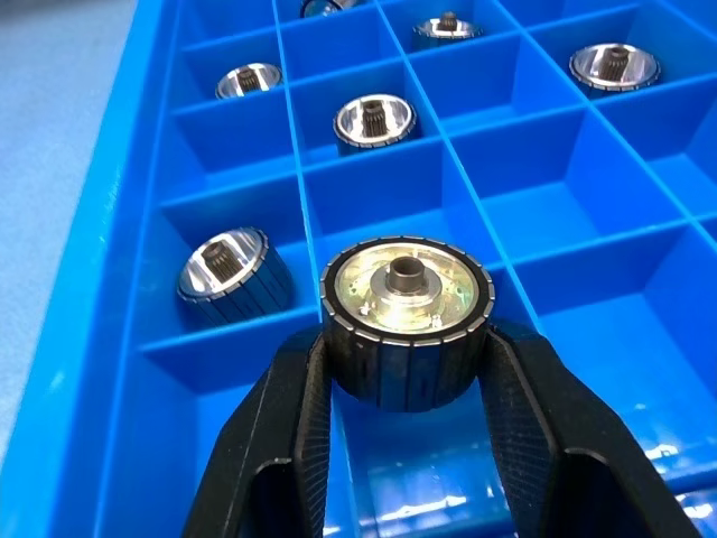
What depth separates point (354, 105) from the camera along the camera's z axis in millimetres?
182

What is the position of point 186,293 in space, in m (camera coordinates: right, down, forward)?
(-0.054, 0.006, 0.134)

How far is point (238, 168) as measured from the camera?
203mm

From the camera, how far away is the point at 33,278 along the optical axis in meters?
0.191

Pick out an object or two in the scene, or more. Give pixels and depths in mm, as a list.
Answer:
- metal roller (406, 302): 93 mm

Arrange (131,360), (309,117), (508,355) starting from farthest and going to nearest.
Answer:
(309,117) → (131,360) → (508,355)

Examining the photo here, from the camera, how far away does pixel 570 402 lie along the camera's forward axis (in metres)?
0.069

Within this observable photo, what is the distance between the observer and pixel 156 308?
0.418 feet

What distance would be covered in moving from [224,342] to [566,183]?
0.460 ft

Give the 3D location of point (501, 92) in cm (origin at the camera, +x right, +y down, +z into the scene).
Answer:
(6.3, -8.3, 20.1)

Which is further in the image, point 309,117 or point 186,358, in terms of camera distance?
point 309,117

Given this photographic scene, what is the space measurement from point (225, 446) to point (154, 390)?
0.059m

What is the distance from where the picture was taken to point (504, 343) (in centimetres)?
8.6

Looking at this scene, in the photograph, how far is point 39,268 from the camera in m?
0.193

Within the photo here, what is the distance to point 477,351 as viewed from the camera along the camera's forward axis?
94mm

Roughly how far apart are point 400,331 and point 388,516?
5.6 cm

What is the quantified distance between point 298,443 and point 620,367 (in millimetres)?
111

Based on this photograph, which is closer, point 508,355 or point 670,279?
point 508,355
